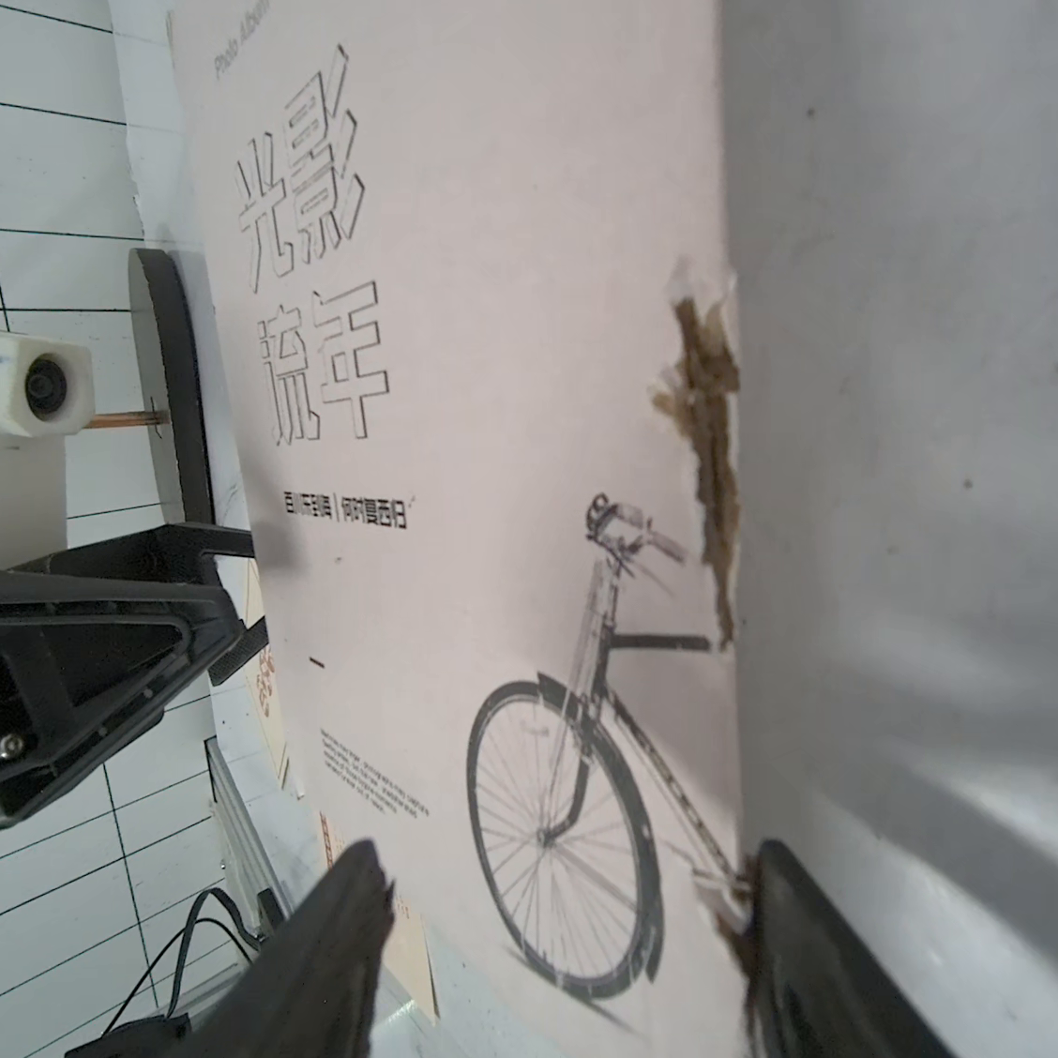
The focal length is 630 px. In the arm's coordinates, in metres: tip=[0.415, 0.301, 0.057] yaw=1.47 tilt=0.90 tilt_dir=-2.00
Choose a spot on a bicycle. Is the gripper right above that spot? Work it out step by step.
Bicycle: at (569, 780)
Where the gripper would land: (622, 839)
Error right in the image ~ -0.012 m
Error up in the image ~ 0.004 m
Image right, in the arm's axes = (cos(yaw), sin(yaw)) = (cos(1.47), sin(1.47)) = (0.101, 0.995)
Image up, in the arm's axes = (-sin(yaw), cos(yaw)) = (-0.995, 0.101)
Move = error right * image right + error up * image up = -0.012 * (0.101, 0.995) + 0.004 * (-0.995, 0.101) = (-0.005, -0.012) m
Goal = tip + move = (0.415, 0.301) + (-0.005, -0.012) = (0.410, 0.289) m
Distance to move = sqrt((-0.005)**2 + (-0.012)**2) = 0.013 m
Lined up (within 0.02 m)? 0.013 < 0.02, so yes
